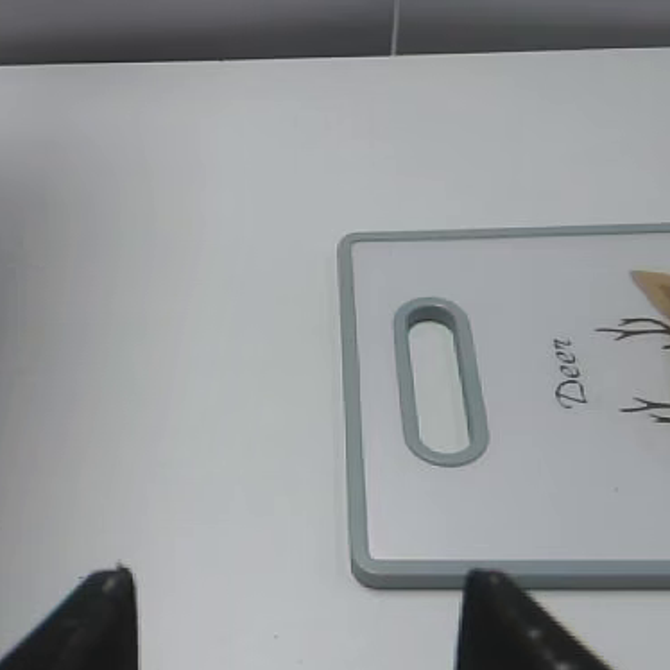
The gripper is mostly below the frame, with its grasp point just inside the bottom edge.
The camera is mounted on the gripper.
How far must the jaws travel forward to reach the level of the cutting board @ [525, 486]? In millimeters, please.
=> 267 mm.
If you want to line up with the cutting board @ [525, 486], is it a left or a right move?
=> Right.
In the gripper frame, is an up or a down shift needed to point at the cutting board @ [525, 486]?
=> Down.
